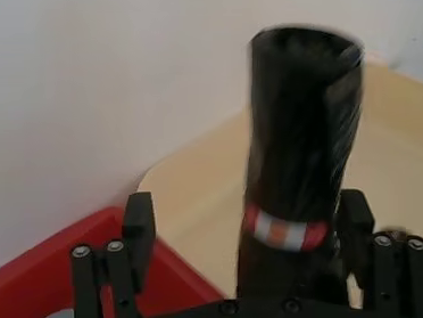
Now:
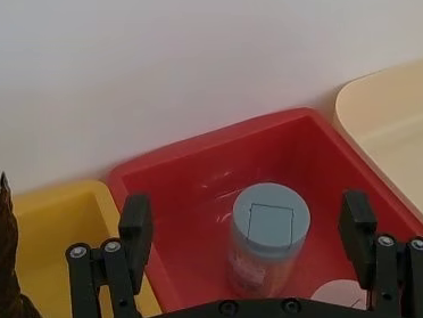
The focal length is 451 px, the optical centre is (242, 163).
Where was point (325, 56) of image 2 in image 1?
[109, 156]
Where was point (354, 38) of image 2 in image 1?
[133, 131]
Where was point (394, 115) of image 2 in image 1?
[213, 181]
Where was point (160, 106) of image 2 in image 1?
out of view
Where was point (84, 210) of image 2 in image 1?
out of view
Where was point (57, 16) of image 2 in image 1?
out of view
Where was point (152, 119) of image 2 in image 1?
out of view
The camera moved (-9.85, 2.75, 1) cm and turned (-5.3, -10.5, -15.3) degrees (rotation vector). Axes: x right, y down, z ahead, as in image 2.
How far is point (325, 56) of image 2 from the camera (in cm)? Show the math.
Match in image 1: (109, 156)
Lens distortion: small
Without the rotation = (109, 156) rotated by (5.3, 10.5, 15.3) degrees = (205, 92)
Disparity in x = 205 - 325 = -120 px
Pixels from centre = 205 - 242 = -37 px
Depth = (focal length · move right - pixels from centre · move ahead) / disparity = (451 · (-9.85) - (-37) · 1) / (-120) = (-4442.35 - (-37)) / (-120) = -4405.35 / (-120) = 36.7 cm
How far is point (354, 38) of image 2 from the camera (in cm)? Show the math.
Match in image 1: (133, 131)
Lens distortion: small
Without the rotation = (133, 131) rotated by (5.3, 10.5, 15.3) degrees = (233, 74)
Disparity in x = 233 - 354 = -121 px
Pixels from centre = 233 - 242 = -9 px
Depth = (focal length · move right - pixels from centre · move ahead) / disparity = (451 · (-9.85) - (-9) · 1) / (-121) = (-4442.35 - (-9)) / (-121) = -4433.35 / (-121) = 36.6 cm
